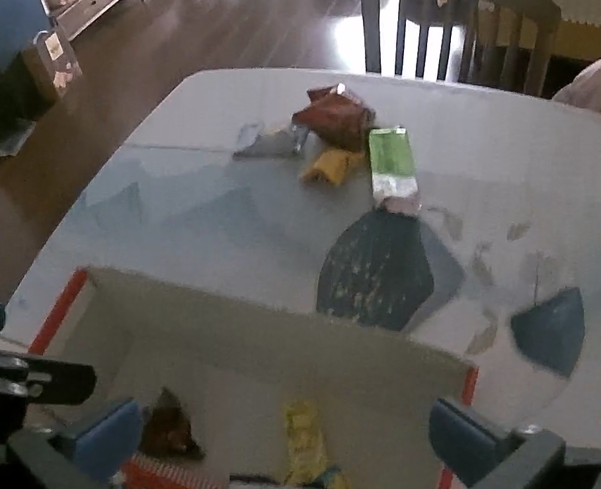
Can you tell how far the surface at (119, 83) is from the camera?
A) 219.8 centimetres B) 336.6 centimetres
A
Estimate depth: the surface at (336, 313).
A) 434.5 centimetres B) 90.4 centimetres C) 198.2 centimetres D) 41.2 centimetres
D
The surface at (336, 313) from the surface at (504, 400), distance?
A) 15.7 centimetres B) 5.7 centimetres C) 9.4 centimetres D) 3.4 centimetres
A
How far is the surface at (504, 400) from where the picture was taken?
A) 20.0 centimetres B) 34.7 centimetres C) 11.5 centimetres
B
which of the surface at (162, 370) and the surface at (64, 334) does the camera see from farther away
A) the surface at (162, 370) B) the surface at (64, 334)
A
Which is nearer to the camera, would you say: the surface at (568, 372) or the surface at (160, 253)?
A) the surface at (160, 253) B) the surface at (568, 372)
B
